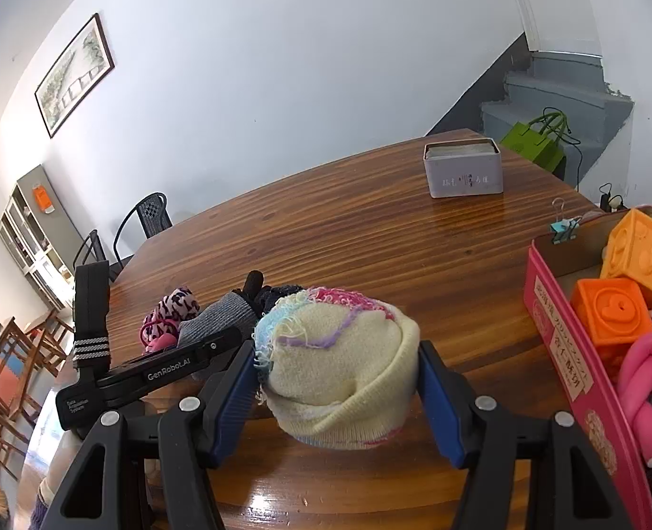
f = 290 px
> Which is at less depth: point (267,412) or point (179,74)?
Point (267,412)
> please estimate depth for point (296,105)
Approximately 5 feet
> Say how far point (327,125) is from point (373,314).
Approximately 6 feet
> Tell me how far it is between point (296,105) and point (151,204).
Approximately 4 feet
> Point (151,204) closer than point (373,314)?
No
